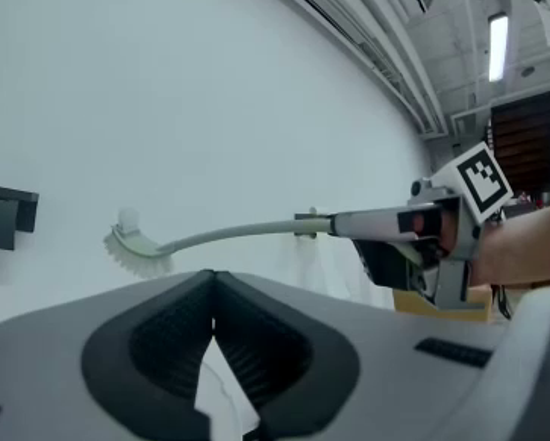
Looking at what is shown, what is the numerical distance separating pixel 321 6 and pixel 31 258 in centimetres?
214.6

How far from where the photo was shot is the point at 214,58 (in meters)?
0.721

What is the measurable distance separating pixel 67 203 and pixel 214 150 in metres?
0.493

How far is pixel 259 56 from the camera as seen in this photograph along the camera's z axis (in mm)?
915

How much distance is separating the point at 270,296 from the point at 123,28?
2.792ft

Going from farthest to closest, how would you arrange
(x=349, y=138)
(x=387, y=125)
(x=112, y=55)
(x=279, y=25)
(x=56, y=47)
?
1. (x=387, y=125)
2. (x=349, y=138)
3. (x=279, y=25)
4. (x=112, y=55)
5. (x=56, y=47)

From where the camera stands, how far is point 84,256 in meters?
0.456

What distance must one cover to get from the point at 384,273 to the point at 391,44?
7.585 ft

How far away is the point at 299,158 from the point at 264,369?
1.094 meters

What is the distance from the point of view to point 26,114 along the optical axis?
29.8cm

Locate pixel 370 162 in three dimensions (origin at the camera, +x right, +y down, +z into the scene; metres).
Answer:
(0.796, -0.438, 1.859)

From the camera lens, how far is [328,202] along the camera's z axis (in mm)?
1303

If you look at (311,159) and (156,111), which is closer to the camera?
(156,111)

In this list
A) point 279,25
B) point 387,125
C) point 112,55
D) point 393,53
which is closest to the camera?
point 112,55

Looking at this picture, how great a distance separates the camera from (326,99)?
136.9 cm

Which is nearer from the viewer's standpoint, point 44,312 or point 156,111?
point 44,312

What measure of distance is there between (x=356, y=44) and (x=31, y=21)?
2.391m

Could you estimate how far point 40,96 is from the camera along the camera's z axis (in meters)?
0.313

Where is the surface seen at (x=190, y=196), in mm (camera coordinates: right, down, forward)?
(-262, -70, 678)

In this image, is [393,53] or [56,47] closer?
[56,47]

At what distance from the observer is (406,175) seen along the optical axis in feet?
9.387

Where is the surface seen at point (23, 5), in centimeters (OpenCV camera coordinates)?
(-67.5, -57.5, 18.9)

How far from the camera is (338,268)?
1395 millimetres
